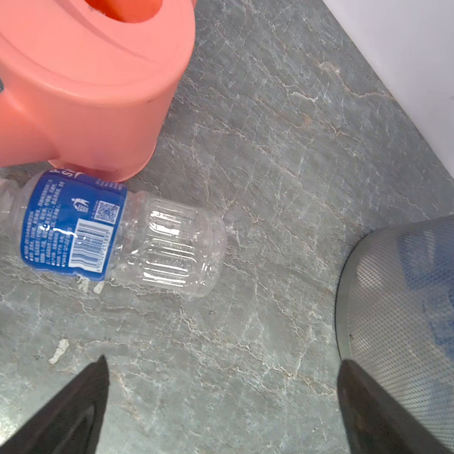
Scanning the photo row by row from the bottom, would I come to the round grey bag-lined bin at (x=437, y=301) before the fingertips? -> No.
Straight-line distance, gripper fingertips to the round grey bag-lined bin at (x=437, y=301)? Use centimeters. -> Around 20.3 centimeters.
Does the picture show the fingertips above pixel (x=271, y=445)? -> Yes.
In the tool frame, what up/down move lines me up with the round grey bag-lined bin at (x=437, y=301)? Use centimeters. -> Down: 5.1 centimeters.
